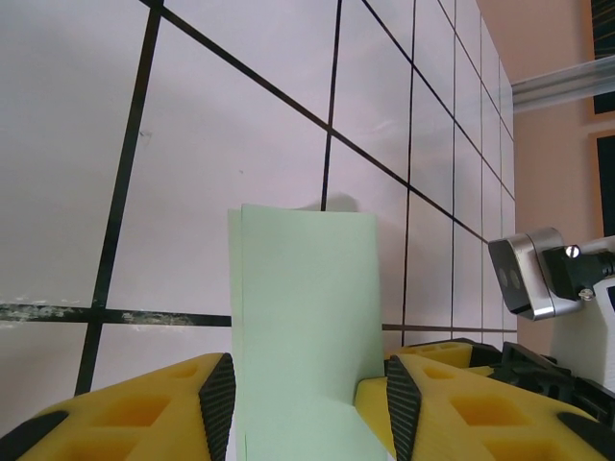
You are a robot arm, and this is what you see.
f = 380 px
The distance from the camera to the sheet located at x=303, y=327 is 17.3 cm.
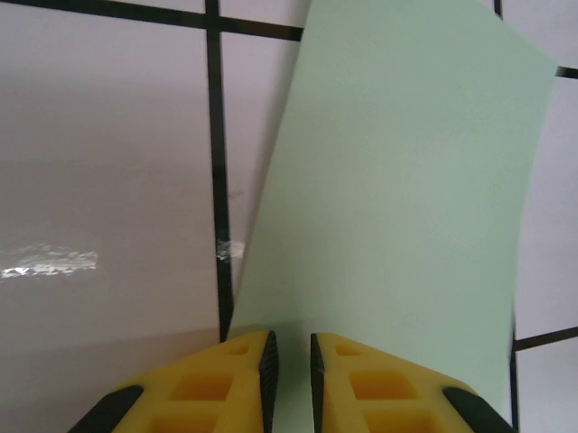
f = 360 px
The distance from the camera to the sheet located at x=398, y=198 is 10.9 cm.
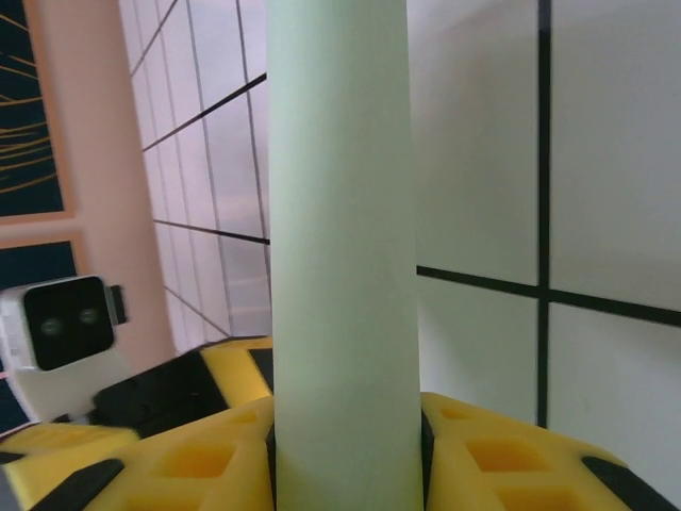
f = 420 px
The distance from the camera to the sheet located at x=341, y=202 is 6.6 cm.
